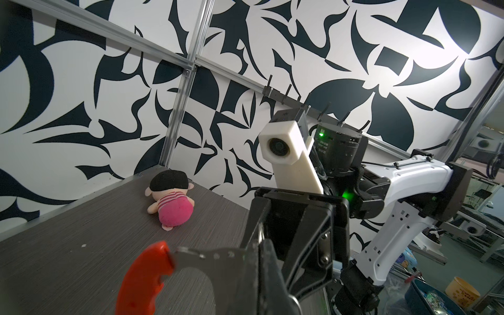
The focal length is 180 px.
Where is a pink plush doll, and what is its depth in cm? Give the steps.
Location: (168, 187)
Edges: (153, 178), (189, 217)
Span in pixels = sqrt((189 - 153)**2 + (217 - 178)**2) = 53 px
True span ~ 17.1 cm
Depth = focal length * true span / span in pixels = 180 * 17.1 / 53 = 58.1 cm
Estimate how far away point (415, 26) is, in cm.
59.6
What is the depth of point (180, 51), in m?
0.646
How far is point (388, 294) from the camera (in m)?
0.631
